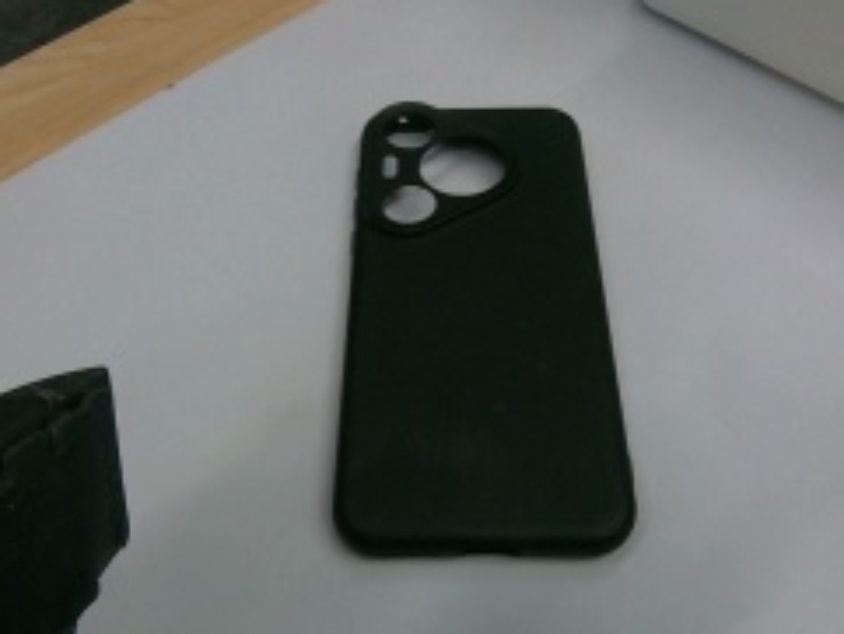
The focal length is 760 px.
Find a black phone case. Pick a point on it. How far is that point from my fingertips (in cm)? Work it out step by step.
Where the fingertips would meet: pixel (493, 416), depth ≈ 11.2 cm
Black phone case: pixel (481, 453), depth ≈ 19.9 cm
Ahead = object depth - fingertip depth = 19.9 - 11.2 = 8.7 cm
Right of the fingertips ≈ 0.5 cm
Down from the fingertips ≈ 1.5 cm
Total distance = √(ahead² + right² + down²) = √(8.7² + 0.5² + 1.5²) = 8.8 cm
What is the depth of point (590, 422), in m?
0.20
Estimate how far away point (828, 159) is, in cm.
26.6
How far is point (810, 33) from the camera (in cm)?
26.6
